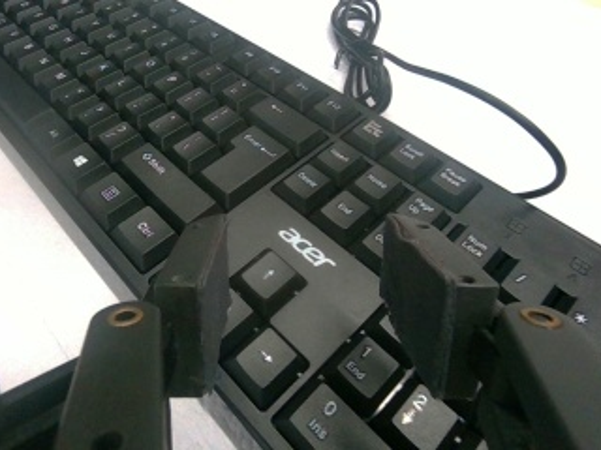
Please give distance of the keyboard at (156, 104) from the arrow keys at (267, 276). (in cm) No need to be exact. 10cm
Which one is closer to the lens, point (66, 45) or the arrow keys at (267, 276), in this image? The arrow keys at (267, 276)
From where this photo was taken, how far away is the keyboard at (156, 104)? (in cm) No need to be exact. 18cm
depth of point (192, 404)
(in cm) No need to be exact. 13cm
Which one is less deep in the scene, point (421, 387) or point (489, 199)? Point (421, 387)
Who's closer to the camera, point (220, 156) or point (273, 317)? Point (273, 317)
